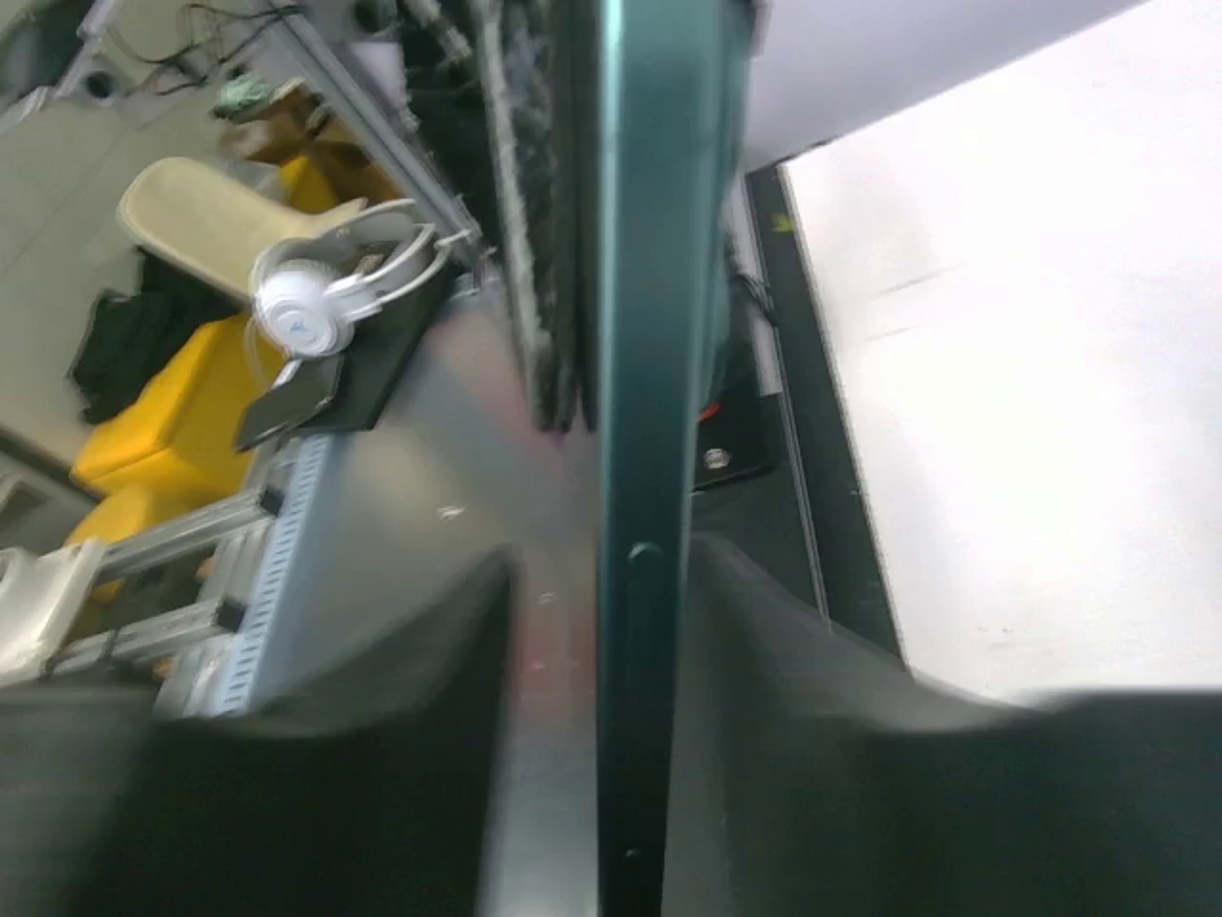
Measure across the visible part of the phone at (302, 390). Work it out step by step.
Real size ≈ 14.5 cm
Edges: (241, 451), (339, 354)
Apparent size = √((339 − 241)² + (451 − 354)²) = 138 px
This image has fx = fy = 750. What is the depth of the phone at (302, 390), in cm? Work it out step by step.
Depth = focal length × real size ÷ apparent size = 750 × 14.5 ÷ 138 = 78.8 cm
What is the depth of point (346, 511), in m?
0.682
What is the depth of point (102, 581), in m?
0.819
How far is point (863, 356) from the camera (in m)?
0.496
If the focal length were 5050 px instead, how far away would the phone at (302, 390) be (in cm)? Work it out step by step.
Depth = focal length × real size ÷ apparent size = 5050 × 14.5 ÷ 138 = 530.6 cm
